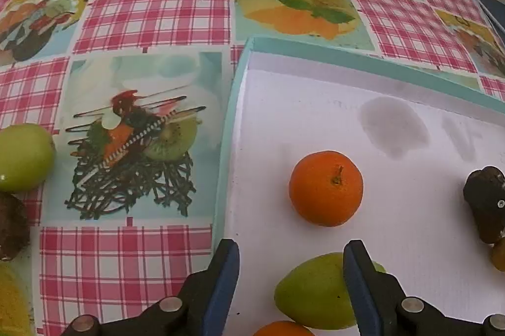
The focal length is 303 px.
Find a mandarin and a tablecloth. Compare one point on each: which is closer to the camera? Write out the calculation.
Mandarin: pixel (325, 187), depth ≈ 14.4 cm
Tablecloth: pixel (125, 27), depth ≈ 19.0 cm
Compare the depths: 14.4 < 19.0
Answer: mandarin
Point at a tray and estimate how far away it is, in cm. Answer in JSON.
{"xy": [383, 68], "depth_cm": 19.8}
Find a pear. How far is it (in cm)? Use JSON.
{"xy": [316, 291], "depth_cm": 12.3}
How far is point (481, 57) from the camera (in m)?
0.279
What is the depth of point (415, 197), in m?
0.191
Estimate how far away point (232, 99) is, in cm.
15.5
